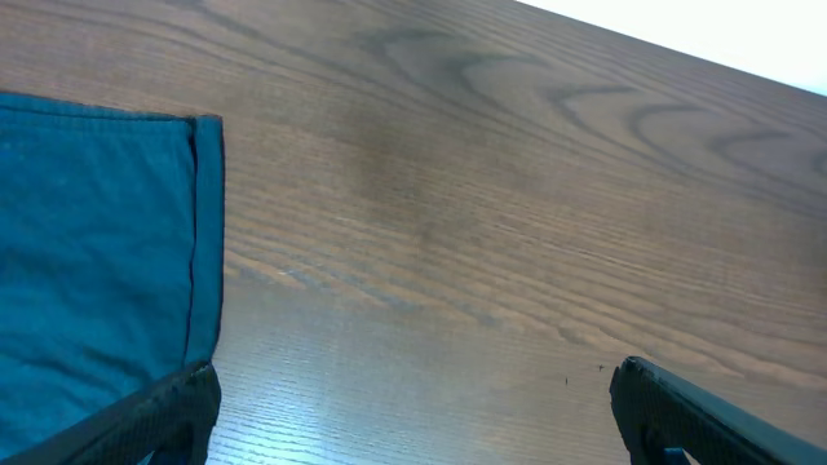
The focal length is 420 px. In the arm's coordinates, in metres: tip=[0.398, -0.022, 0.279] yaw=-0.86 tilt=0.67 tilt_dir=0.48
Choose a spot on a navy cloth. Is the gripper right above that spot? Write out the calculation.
Navy cloth: at (113, 172)
Going straight down, the gripper lands at: (355, 331)
Offset right in the picture ≈ -0.212 m
Offset up in the picture ≈ 0.130 m
Picture right, in the arm's axes = (cos(yaw), sin(yaw)) = (cos(-0.86), sin(-0.86)) = (0.652, -0.758)
Picture up, in the arm's axes = (-sin(yaw), cos(yaw)) = (0.758, 0.652)
Move = offset right × picture right + offset up × picture up = -0.212 × (0.652, -0.758) + 0.130 × (0.758, 0.652) = (-0.040, 0.245) m
Goal = tip + move = (0.398, -0.022) + (-0.040, 0.245) = (0.358, 0.223) m
Distance to move = √((-0.040)² + 0.245²) = 0.248 m
Lined up (within 0.02 m)? 0.248 ≥ 0.02, so no
